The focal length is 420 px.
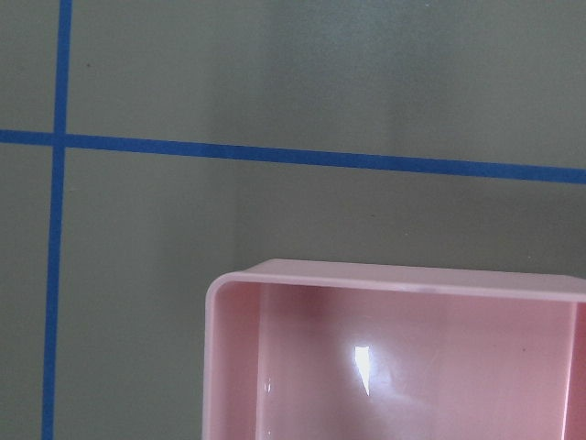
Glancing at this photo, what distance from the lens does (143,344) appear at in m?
0.333

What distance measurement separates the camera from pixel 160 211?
12.76 inches

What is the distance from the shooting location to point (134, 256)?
1.078ft

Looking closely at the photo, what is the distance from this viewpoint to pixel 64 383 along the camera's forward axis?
34.2cm

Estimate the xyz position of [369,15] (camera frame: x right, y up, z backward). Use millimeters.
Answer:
(53, 144, -299)

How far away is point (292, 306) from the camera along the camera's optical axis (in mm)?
317

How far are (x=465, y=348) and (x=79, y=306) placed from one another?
297mm

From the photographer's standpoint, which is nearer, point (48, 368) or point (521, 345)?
point (521, 345)

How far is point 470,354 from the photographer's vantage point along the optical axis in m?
0.306

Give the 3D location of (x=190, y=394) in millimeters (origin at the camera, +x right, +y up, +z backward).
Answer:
(-81, -138, -332)

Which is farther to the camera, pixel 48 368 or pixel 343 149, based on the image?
pixel 48 368

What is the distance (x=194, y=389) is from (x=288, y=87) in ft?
0.792

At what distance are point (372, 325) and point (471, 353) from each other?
2.88 inches

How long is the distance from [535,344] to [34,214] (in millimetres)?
390

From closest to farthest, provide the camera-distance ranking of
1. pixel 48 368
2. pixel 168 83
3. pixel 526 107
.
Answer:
pixel 526 107 < pixel 168 83 < pixel 48 368

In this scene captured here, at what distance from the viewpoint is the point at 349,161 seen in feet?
1.011

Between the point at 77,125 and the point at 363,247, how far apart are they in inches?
9.33

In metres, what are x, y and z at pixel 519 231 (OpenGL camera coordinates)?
(0.160, -0.009, -0.300)

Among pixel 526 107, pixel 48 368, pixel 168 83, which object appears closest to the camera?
pixel 526 107

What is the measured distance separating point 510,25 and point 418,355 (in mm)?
241

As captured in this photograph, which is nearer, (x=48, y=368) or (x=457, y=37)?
(x=457, y=37)

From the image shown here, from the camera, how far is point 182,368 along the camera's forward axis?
331mm

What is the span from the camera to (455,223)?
0.997 feet
